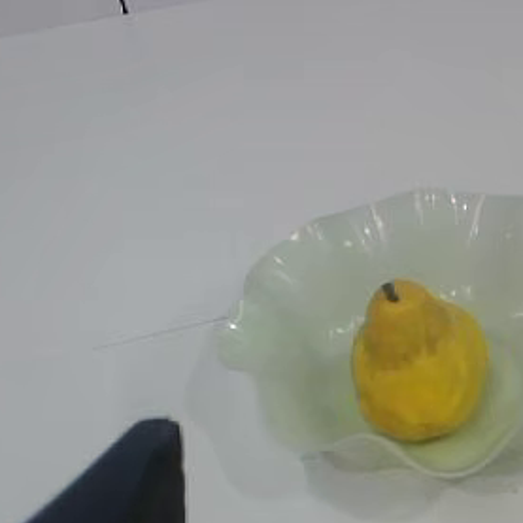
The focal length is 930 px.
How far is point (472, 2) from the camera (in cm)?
96.6
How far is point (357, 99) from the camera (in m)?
0.809
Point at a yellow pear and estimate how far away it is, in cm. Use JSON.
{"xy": [421, 359], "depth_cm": 43.2}
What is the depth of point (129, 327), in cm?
57.6
